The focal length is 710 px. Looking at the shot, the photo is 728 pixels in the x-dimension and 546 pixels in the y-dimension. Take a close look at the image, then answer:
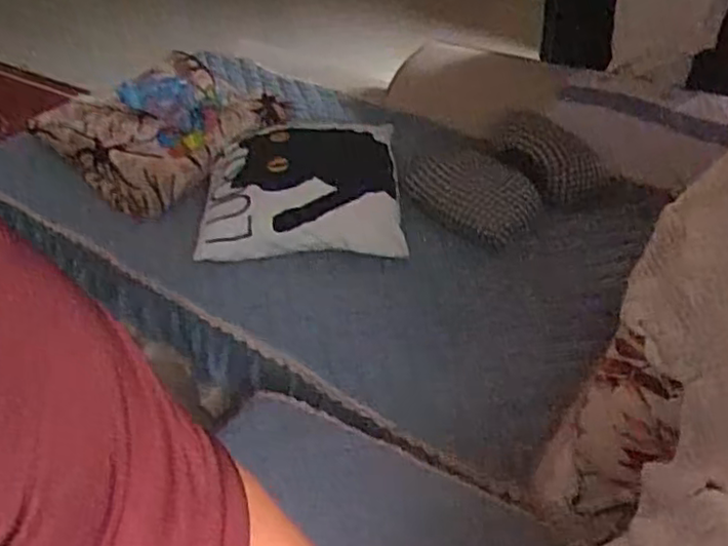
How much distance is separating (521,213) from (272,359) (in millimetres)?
540

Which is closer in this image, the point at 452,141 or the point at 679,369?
the point at 679,369

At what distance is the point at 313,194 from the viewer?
4.088 ft

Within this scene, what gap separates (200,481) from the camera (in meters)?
0.233

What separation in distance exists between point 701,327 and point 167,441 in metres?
0.781

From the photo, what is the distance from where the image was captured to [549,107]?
138.2 cm

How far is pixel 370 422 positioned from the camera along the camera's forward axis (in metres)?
1.064

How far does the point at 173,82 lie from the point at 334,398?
75.7 cm

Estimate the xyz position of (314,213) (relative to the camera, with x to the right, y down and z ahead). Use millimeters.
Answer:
(-87, -104, 1240)

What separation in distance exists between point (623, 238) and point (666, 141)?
0.226 meters

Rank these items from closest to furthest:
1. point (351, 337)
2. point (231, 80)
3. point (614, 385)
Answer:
point (614, 385)
point (351, 337)
point (231, 80)

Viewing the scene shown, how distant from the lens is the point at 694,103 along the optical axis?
1.333 metres

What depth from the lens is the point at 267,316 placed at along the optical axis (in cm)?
123.4

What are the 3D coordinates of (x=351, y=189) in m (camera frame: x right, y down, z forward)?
(-0.023, -0.150, 1.268)

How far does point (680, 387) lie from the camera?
83.6cm

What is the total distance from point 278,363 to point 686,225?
2.166 ft

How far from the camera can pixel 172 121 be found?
4.496 ft

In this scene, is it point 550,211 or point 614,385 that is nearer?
point 614,385

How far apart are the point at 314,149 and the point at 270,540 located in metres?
1.216

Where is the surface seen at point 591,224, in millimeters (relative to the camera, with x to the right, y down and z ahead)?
(420, -90, 1305)

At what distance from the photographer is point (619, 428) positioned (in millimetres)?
924

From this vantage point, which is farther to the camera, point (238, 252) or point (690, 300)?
point (238, 252)

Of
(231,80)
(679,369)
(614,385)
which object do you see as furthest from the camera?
(231,80)
